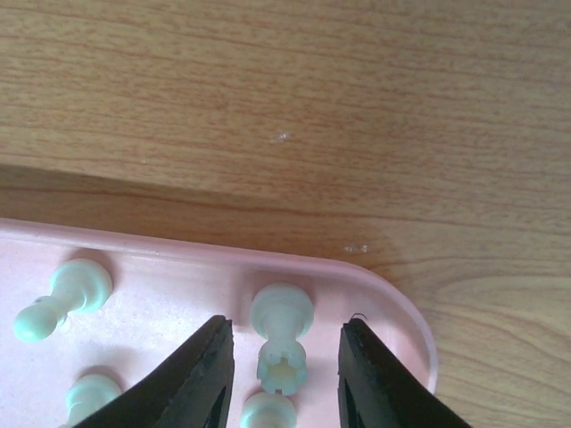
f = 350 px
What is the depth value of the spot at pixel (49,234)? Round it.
8 cm
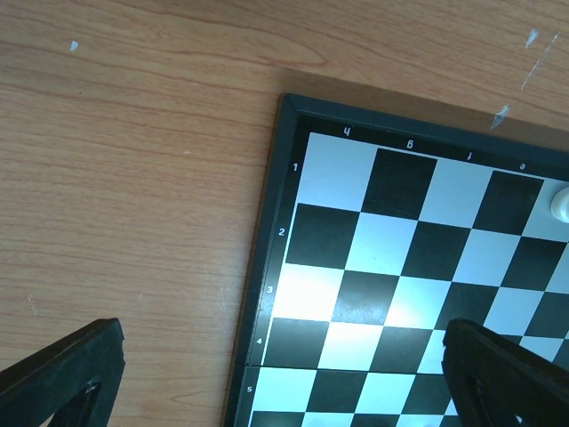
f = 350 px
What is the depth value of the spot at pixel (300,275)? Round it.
18 cm
